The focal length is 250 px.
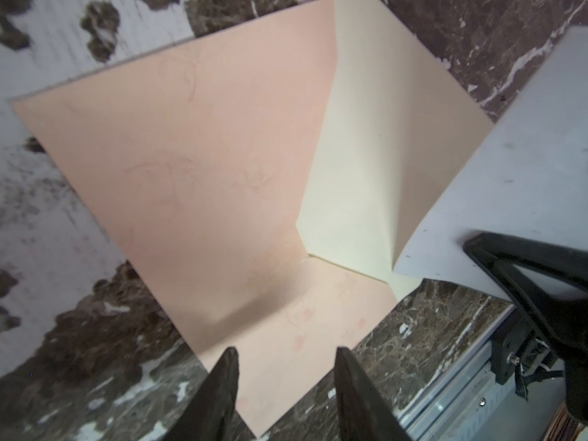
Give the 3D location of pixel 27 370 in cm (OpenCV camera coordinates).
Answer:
(-8.6, 4.5, 7.6)

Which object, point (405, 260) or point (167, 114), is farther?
point (405, 260)

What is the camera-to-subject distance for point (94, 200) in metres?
0.076

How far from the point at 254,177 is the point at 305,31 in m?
0.057

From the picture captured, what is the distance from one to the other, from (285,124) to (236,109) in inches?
0.80

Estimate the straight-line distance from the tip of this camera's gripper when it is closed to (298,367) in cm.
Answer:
4.7

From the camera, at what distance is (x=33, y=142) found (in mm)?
66

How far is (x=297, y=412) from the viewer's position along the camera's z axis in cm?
14.4

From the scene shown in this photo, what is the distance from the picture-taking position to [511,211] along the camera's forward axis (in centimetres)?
9.9

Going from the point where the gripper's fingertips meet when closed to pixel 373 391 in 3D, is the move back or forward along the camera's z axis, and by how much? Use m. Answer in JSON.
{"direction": "back", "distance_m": 0.023}

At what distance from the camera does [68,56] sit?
0.218ft

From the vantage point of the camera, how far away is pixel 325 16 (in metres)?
0.100

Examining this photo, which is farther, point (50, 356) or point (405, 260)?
point (405, 260)

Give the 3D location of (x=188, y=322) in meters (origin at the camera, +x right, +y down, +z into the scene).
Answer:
(-0.043, 0.039, 0.099)

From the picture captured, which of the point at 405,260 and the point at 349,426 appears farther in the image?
the point at 405,260

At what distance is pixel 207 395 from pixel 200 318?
3.7 cm

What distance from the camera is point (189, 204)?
0.295ft

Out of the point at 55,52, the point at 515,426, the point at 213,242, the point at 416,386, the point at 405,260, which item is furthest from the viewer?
the point at 515,426

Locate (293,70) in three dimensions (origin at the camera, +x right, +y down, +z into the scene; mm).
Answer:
(-1, -56, 98)

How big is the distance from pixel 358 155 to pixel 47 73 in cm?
11.5

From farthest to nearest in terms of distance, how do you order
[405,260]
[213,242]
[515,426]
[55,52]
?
1. [515,426]
2. [405,260]
3. [213,242]
4. [55,52]

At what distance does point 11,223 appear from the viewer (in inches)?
2.67

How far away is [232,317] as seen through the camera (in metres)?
0.108

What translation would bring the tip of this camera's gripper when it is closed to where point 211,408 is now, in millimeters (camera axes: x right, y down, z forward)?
(-18, -5, -30)

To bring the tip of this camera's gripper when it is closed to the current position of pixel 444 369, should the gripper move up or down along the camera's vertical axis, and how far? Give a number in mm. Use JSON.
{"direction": "down", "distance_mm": 74}

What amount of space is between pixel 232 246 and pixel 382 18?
11.7cm
